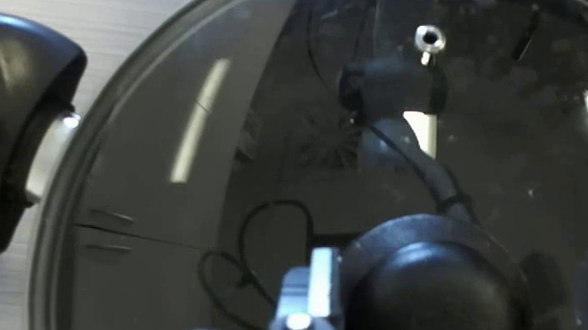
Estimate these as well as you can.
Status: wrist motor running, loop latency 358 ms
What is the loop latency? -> The loop latency is 358 ms.
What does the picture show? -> A close view from above of a shiny glass lid with a round black knob, with a black handle at the left and reflections of the room in the glass.
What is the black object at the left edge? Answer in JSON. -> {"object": "handle"}
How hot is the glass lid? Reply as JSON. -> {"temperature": null, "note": "can't tell from the photo"}
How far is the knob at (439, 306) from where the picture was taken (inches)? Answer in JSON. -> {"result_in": 6.0}
